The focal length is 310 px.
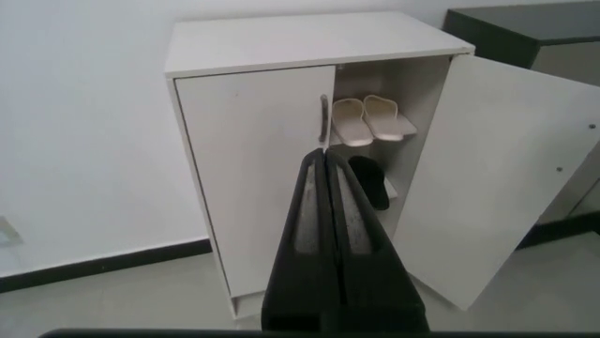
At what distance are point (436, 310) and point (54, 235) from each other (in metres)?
1.176

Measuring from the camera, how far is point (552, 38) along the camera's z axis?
0.575m

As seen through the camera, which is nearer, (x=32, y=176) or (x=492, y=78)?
(x=492, y=78)

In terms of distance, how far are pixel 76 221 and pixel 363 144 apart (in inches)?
32.84

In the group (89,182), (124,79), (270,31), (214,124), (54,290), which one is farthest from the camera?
(54,290)

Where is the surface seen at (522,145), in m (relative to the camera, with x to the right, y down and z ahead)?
(0.383, -0.047, 0.522)

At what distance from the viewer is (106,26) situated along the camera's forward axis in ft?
1.994

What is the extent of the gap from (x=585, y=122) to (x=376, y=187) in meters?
0.452

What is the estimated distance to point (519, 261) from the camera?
1115mm

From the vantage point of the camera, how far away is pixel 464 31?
71.3cm

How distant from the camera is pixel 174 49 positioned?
0.480 metres

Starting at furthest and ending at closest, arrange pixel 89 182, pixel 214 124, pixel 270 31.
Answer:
1. pixel 89 182
2. pixel 270 31
3. pixel 214 124

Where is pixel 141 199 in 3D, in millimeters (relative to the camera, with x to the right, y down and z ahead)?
(-456, 78, 887)

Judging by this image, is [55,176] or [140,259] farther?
[140,259]

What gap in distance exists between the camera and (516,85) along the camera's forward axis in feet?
1.603

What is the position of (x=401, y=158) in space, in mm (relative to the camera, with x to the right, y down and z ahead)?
(263, -37, 787)

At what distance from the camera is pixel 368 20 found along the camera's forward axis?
65.3 cm

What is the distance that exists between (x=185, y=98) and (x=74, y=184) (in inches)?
22.71

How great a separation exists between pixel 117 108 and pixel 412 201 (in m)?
0.731

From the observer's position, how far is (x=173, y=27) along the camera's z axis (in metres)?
0.636

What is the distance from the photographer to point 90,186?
0.820 meters

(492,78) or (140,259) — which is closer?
(492,78)

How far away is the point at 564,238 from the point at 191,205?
4.661ft
